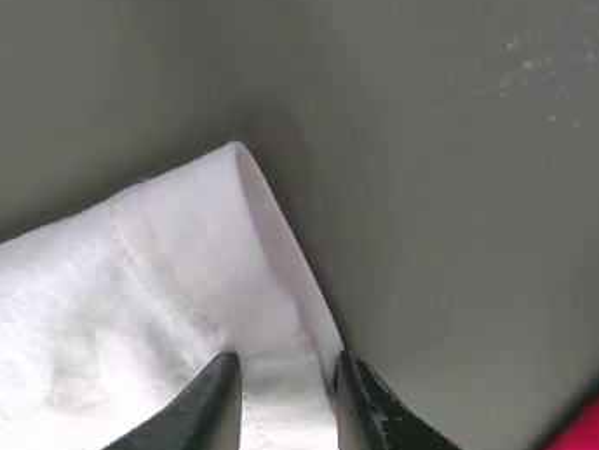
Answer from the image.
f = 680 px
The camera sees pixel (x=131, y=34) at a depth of 12.9 centimeters.
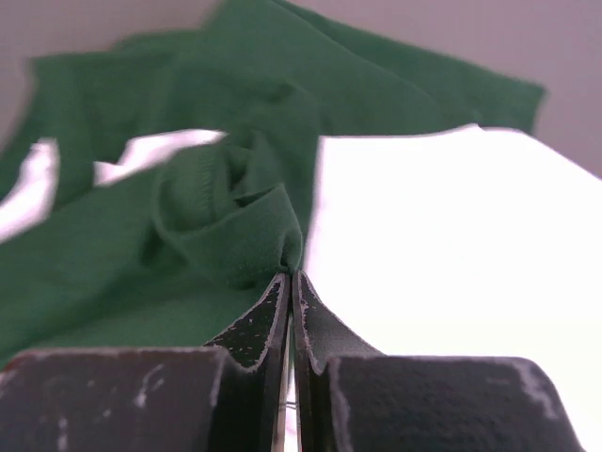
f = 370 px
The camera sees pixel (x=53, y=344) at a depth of 19.5 centimeters.
